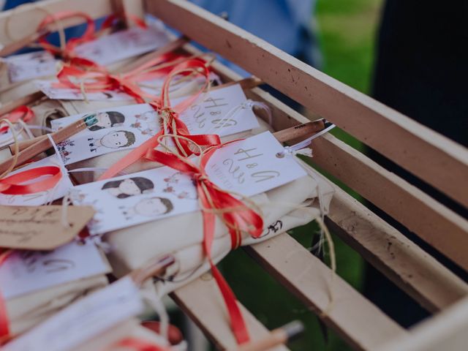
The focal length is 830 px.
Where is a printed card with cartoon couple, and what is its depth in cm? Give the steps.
Location: (181, 189)
Opposite edges: (74, 204), (293, 158)
Apparent size = sqrt((293 - 74)**2 + (204 - 158)**2) = 224 px
True size ~ 15.0 cm
Depth = focal length * true size / apparent size = 830 * 15.0 / 224 = 55.6 cm
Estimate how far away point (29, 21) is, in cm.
75.3
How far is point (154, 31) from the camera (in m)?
0.789
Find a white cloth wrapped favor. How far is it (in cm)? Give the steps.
Location: (190, 232)
Opposite edges: (111, 263), (333, 191)
Apparent size = sqrt((333 - 111)**2 + (263 - 191)**2) = 233 px
True size ~ 15.0 cm
Depth = focal length * true size / apparent size = 830 * 15.0 / 233 = 53.4 cm
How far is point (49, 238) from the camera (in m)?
0.505
